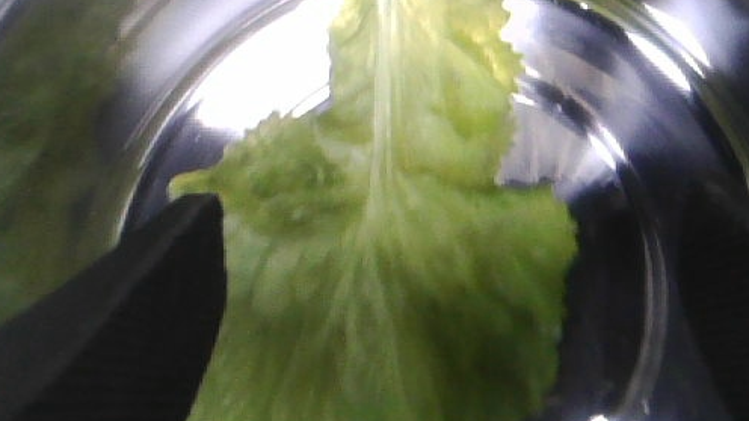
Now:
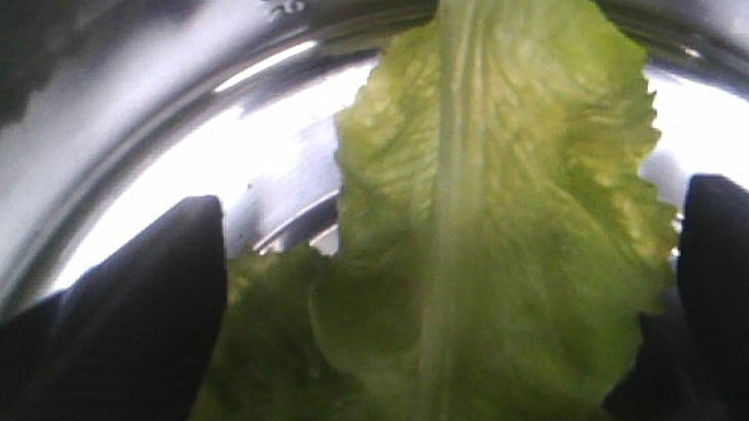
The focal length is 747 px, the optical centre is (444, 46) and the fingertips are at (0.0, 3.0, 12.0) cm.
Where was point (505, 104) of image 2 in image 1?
out of view
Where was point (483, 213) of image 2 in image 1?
[402, 55]
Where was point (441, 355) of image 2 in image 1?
[384, 134]
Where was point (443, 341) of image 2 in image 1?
[384, 127]
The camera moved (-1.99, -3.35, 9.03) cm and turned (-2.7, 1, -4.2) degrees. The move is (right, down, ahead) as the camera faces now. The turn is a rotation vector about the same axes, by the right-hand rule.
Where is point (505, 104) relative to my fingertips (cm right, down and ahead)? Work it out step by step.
In image 1: out of view, so can't triangulate
Depth by eye ≈ 10.7 cm
Right of the camera = (x − centre x) × depth ÷ focal length = (505 − 444) × 10.7 ÷ 747 = 0.9 cm
Down from the camera = (y − centre y) × depth ÷ focal length = (104 − 46) × 10.7 ÷ 747 = 0.8 cm
From the fingertips = (right, down, depth) − fingertips = (0.9, 0.8, 10.7) − (0.0, 3.0, 12.0) = (0.9, -2.2, -1.3) cm
Between the fingers? no
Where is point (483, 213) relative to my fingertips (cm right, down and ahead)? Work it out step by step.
In image 1: (402, 55)
Lens distortion: small
With the camera's turn undone = (402, 55) rotated by (2.7, -1, 4.2) degrees = (390, 16)
Disparity in y = 16 − 213 = -197 px
Pixels from centre = 16 − 46 = -30 px
Depth = (focal length × move down − pixels from centre × move ahead) ÷ disparity = (747 × (-3.35) − (-30) × 9.03) ÷ (-197) = (-2502.45 − (-270.9)) ÷ (-197) = -2231.55 ÷ (-197) = 11.3 cm
Right of the camera = (x − centre x) × depth ÷ focal length = (483 − 444) × 11.3 ÷ 747 = 0.6 cm
Down from the camera = (y − centre y) × depth ÷ focal length = (213 − 46) × 11.3 ÷ 747 = 2.5 cm
From the fingertips = (right, down, depth) − fingertips = (0.6, 2.5, 11.3) − (0.0, 3.0, 12.0) = (0.6, -0.5, -0.7) cm
Between the fingers? yes
